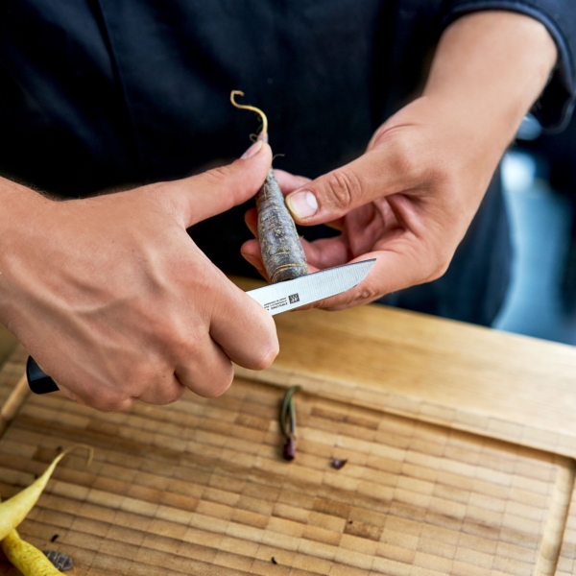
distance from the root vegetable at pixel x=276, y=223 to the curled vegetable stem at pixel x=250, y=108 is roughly 3.4 inches
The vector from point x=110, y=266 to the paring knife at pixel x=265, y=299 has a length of 3.4 inches.
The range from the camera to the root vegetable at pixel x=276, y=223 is 20.3 inches.
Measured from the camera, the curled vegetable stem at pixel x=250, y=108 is 22.1 inches away.
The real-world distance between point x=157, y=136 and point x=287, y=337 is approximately 6.2 inches.
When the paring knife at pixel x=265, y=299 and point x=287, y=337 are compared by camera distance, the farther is point x=287, y=337.
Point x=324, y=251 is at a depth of 23.2 inches.
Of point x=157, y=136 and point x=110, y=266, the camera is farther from point x=157, y=136.
